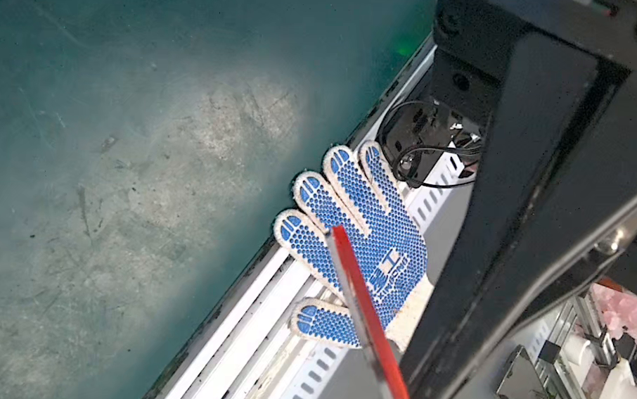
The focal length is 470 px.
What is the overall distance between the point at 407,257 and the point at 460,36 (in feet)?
1.143

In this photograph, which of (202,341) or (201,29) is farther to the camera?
(202,341)

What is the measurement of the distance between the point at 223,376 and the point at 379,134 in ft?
0.708

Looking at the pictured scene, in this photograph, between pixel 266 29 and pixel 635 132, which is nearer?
pixel 635 132

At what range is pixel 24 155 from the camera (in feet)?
0.917

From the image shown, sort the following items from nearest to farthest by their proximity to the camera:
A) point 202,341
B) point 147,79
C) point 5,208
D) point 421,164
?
1. point 5,208
2. point 147,79
3. point 202,341
4. point 421,164

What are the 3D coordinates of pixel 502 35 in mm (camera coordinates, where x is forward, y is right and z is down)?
(118, 49, -40)

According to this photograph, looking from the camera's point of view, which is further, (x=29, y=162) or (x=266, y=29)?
(x=266, y=29)

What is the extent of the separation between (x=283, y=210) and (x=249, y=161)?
0.047 m

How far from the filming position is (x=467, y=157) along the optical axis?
1.560 ft

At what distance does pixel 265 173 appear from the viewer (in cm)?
36.3

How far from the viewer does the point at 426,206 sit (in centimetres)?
46.6

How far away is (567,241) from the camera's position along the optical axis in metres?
0.093

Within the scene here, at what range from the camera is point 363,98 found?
0.401 metres

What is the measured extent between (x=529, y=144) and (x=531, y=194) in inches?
0.43

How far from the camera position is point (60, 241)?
0.298 metres

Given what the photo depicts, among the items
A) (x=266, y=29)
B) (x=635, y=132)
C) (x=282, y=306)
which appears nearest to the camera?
(x=635, y=132)

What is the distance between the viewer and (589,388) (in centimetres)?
79.6

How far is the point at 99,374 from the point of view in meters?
0.327

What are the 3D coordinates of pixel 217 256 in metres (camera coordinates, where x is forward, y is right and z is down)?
(0.356, -0.067, 0.037)

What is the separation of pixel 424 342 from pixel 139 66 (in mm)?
256

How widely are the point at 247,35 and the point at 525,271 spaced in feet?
0.916

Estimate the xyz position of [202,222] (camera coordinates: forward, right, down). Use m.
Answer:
(0.343, -0.075, 0.014)
